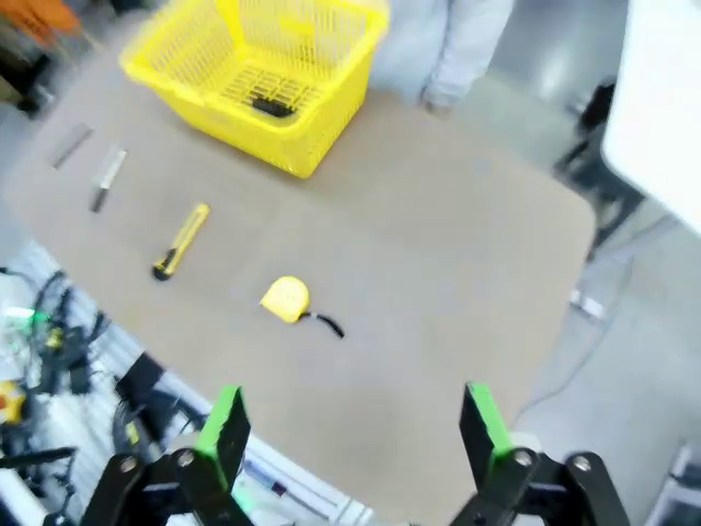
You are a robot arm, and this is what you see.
between point column 272, row 23 and point column 641, row 494 which is further from camera
point column 641, row 494
Please estimate how far point column 555, row 493 lies from point column 641, row 494. (in cm)
186.3 cm
Less than 76 cm from the camera: is that where point column 27, row 123 is?
no
At what distance from the camera does point column 170, row 168 appear? (in cm)
65.7 cm
Identify the one closer to the camera: point column 199, row 392 or point column 555, row 493.
point column 555, row 493
how far away is point column 186, row 196 from the camera in this shot
(in cm)
64.0 cm
